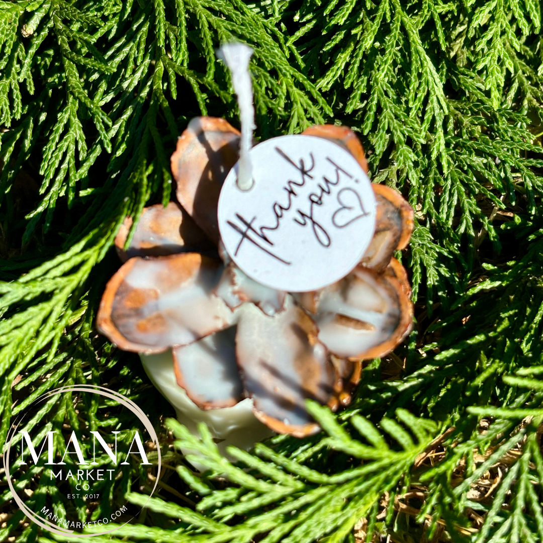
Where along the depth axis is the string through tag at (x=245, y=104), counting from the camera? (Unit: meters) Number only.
0.133

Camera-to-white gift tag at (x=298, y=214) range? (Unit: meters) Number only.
0.142

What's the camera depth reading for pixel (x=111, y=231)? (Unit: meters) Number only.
0.148

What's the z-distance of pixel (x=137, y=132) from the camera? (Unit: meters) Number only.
0.170

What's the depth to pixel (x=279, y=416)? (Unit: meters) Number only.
0.140

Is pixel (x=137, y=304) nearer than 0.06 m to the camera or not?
No.

